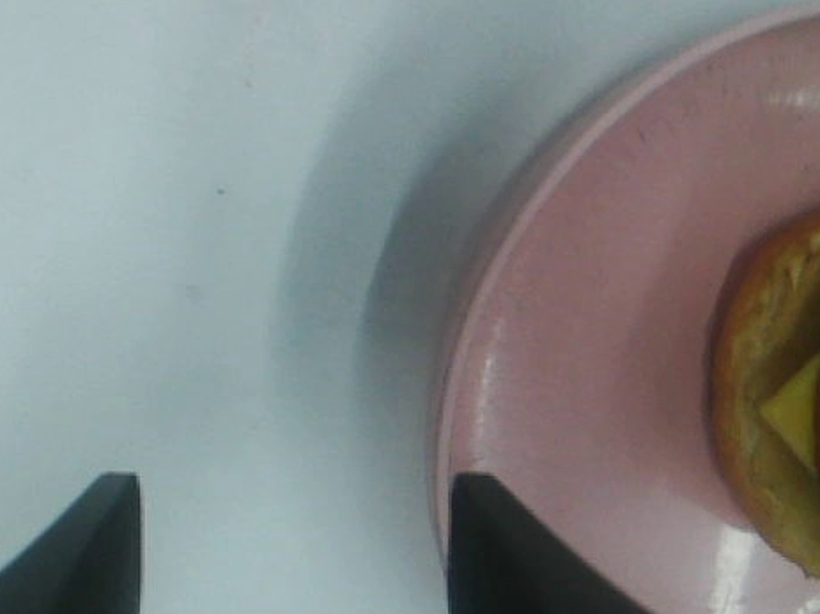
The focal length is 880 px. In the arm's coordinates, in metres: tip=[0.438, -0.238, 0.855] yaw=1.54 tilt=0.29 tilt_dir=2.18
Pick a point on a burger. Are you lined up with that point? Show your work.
Burger: at (804, 395)
Where the gripper would land: (199, 364)
Offset right in the image ~ 0.130 m
Offset up in the image ~ -0.003 m
Image right, in the arm's axes = (cos(yaw), sin(yaw)) = (cos(1.54), sin(1.54)) = (0.031, 1.000)
Image up, in the arm's axes = (-sin(yaw), cos(yaw)) = (-1.000, 0.031)
Move = offset right * image right + offset up * image up = 0.130 * (0.031, 1.000) + (-0.003) * (-1.000, 0.031) = (0.007, 0.130) m
Target = tip + move = (0.438, -0.238) + (0.007, 0.130) = (0.445, -0.108) m
Distance to move = sqrt(0.007**2 + 0.130**2) = 0.130 m
Lined up (within 0.02 m)? 0.130 >= 0.02, so no
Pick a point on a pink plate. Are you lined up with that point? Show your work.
Pink plate: at (601, 376)
Where the gripper would land: (199, 364)
Offset right in the image ~ 0.105 m
Offset up in the image ~ -0.008 m
Image right, in the arm's axes = (cos(yaw), sin(yaw)) = (cos(1.54), sin(1.54)) = (0.031, 1.000)
Image up, in the arm's axes = (-sin(yaw), cos(yaw)) = (-1.000, 0.031)
Move = offset right * image right + offset up * image up = 0.105 * (0.031, 1.000) + (-0.008) * (-1.000, 0.031) = (0.011, 0.105) m
Target = tip + move = (0.438, -0.238) + (0.011, 0.105) = (0.449, -0.133) m
Distance to move = sqrt(0.011**2 + 0.105**2) = 0.106 m
Lined up (within 0.02 m)? 0.106 >= 0.02, so no
